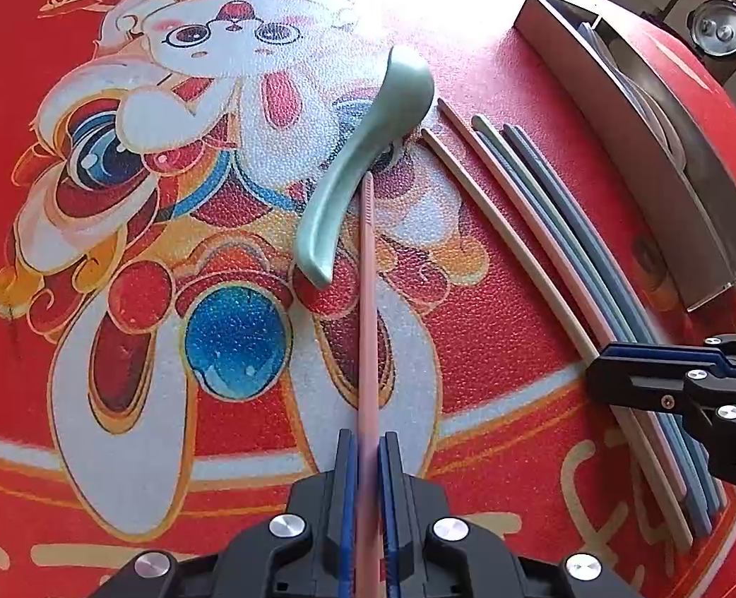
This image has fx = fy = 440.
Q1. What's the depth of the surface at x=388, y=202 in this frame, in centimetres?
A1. Estimated at 17.4cm.

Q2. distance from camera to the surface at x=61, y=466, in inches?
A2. Roughly 4.0in from the viewpoint.

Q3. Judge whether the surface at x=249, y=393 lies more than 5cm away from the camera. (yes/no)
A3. Yes.

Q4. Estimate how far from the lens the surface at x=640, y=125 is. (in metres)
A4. Estimated at 0.202m.

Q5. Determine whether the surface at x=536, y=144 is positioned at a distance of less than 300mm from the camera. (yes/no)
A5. Yes.

